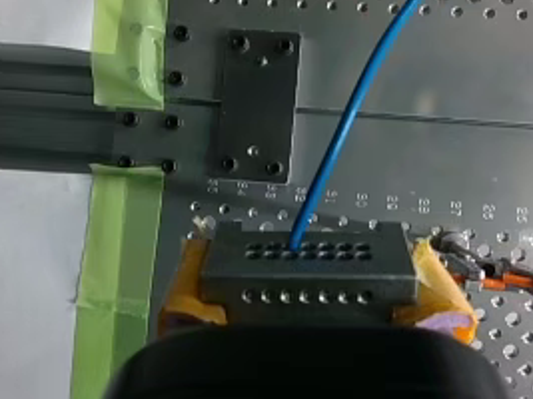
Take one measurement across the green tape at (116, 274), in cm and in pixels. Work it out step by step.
Physical size ≈ 5.0 cm
Edge pixels: (79, 279), (151, 287)
Apparent size = sqrt((151 - 79)^2 + (287 - 279)^2) = 72 px
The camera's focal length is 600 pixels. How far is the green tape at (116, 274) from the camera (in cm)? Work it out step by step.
Depth = focal length * physical size / apparent size = 600 * 5.0 / 72 = 41.7 cm
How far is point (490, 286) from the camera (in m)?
0.225
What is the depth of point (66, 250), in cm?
41.4
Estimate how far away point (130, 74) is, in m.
0.407
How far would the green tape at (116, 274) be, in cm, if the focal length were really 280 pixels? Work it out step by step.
Depth = focal length * physical size / apparent size = 280 * 5.0 / 72 = 19.4 cm
